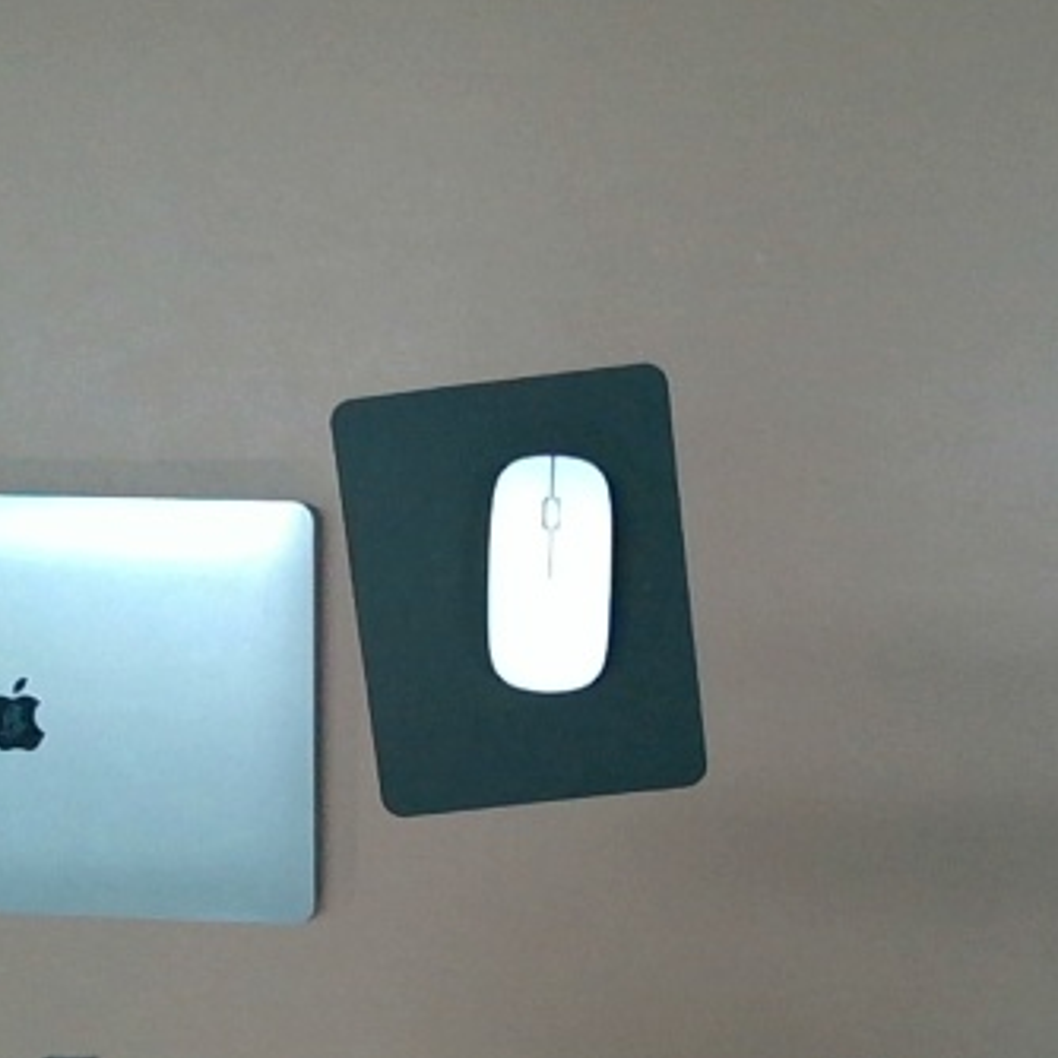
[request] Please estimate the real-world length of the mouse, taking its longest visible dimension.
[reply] 4.5 inches
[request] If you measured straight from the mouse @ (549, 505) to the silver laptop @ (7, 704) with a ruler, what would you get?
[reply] 11.3 inches
